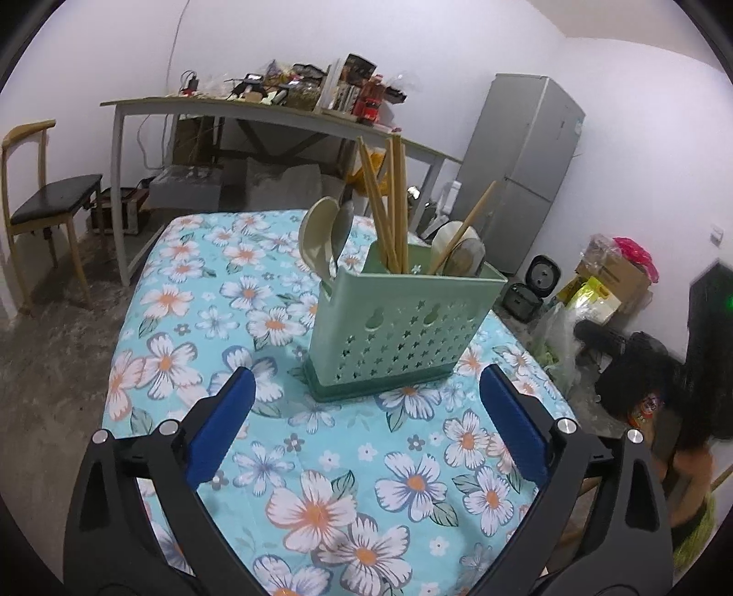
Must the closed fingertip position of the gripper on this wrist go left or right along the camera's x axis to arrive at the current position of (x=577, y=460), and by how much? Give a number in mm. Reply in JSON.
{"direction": "right", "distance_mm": 55}

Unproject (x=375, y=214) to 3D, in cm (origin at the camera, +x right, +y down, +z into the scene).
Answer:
(0.6, -6.5, 23.2)

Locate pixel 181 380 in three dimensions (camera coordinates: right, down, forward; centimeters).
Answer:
(-16.8, 8.0, 20.4)

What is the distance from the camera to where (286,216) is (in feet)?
1.696

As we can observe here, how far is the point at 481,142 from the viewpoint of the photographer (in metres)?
1.937

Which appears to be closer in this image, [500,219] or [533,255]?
[500,219]

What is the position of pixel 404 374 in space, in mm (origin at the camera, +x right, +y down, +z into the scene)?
(39, 88, 288)

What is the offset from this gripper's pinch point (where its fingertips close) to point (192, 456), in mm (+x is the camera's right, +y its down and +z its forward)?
(-49, 12, -73)

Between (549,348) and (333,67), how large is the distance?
1664mm

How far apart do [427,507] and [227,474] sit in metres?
0.164

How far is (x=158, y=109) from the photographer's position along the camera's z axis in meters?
0.523

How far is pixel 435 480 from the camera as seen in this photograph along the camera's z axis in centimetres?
20.7

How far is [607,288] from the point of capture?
1244 mm

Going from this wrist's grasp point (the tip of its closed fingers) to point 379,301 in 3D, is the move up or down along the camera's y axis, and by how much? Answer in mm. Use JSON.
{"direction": "up", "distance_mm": 28}

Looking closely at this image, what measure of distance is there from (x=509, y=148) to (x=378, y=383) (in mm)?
2036

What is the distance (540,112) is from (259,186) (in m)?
1.845

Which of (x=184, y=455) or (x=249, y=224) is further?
(x=249, y=224)

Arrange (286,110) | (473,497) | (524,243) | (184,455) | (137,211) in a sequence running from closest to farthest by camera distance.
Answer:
(184,455) → (473,497) → (286,110) → (137,211) → (524,243)

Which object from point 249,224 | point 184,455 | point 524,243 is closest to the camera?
point 184,455

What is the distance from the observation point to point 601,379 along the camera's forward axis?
1.225 m

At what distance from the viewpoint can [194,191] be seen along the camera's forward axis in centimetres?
83.9

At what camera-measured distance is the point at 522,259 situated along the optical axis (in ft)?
7.187

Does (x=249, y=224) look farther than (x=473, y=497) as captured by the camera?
Yes

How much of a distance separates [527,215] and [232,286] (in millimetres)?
2210

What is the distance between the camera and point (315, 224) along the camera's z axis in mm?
207

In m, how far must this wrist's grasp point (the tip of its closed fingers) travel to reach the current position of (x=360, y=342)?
0.097

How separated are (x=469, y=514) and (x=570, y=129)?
7.994 feet
